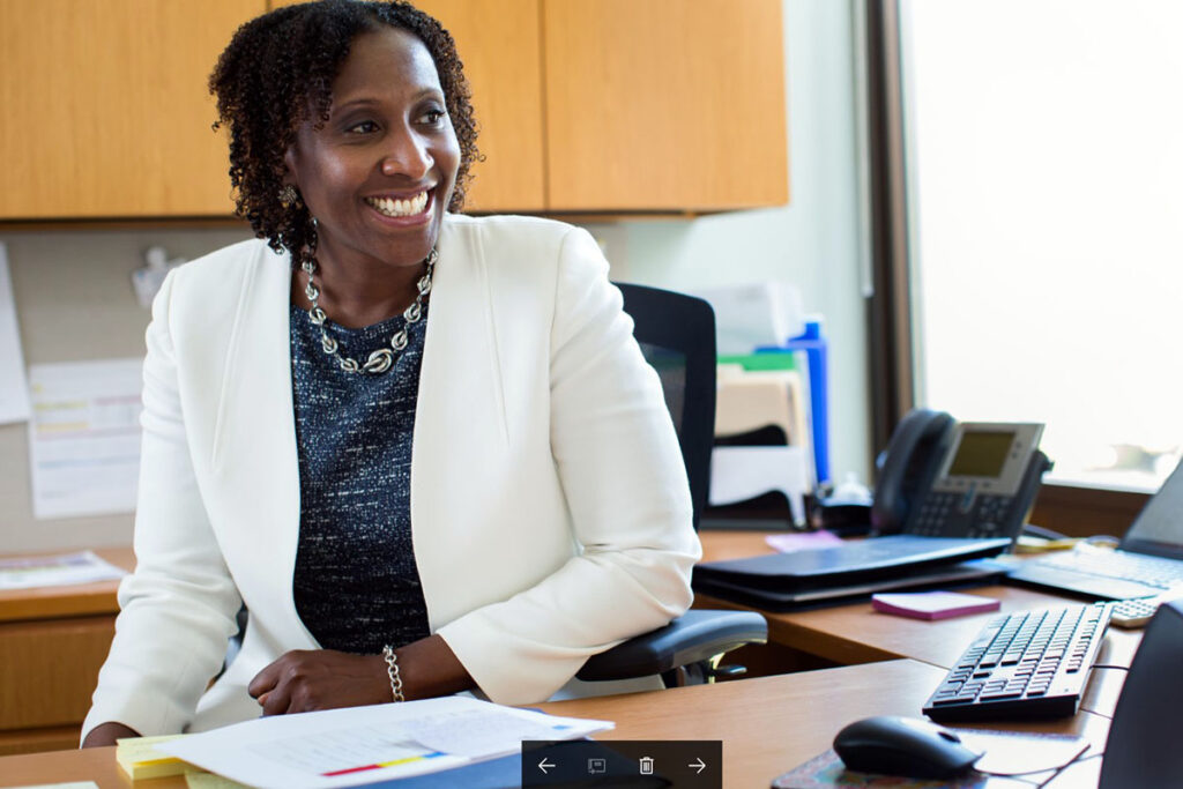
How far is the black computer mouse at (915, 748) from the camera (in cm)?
87.8
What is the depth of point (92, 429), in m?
2.494
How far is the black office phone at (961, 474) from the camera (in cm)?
205.3
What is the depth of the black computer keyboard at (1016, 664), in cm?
112.1
